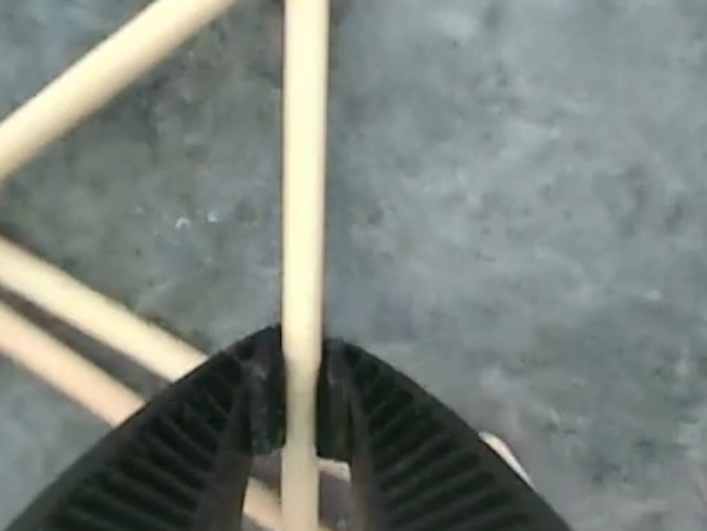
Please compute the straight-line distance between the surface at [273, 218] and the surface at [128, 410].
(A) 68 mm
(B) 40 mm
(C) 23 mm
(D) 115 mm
B
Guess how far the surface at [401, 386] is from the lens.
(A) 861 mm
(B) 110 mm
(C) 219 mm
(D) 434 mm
B
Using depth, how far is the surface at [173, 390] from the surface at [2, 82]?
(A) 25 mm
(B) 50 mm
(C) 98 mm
B
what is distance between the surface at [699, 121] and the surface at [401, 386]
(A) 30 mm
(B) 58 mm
B
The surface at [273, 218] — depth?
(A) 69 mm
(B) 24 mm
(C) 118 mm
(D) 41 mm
C
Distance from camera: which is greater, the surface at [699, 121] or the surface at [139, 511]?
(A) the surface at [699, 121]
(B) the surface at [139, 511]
A
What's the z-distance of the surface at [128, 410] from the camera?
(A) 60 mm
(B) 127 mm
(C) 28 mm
B
